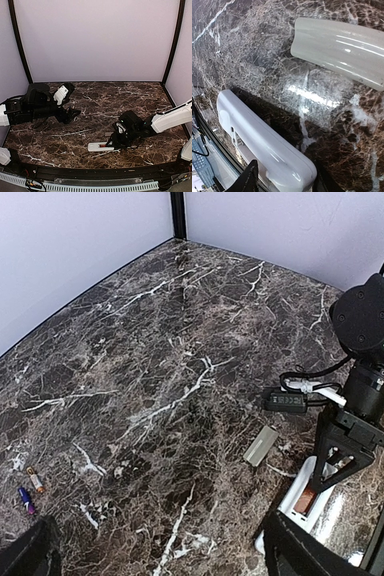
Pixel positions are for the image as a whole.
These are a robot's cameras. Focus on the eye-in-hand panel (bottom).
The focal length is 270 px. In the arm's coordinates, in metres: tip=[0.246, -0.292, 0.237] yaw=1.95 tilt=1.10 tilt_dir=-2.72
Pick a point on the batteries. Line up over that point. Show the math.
Batteries: pixel (27, 496)
Spot straight below the gripper: (181, 558)
Gap right in the image ~ -0.203 m
Gap up in the image ~ 0.072 m
Image right, in the arm's axes = (cos(yaw), sin(yaw)) = (cos(1.95), sin(1.95)) = (-0.370, 0.929)
Image up, in the arm's axes = (-sin(yaw), cos(yaw)) = (-0.929, -0.370)
Move = gap right * image right + gap up * image up = -0.203 * (-0.370, 0.929) + 0.072 * (-0.929, -0.370) = (0.008, -0.215) m
New position = tip + move = (0.246, -0.292) + (0.008, -0.215) = (0.254, -0.507) m
Distance to move = sqrt(0.008**2 + (-0.215)**2) = 0.215 m
Lined up already (within 0.02 m)? 0.215 >= 0.02, so no
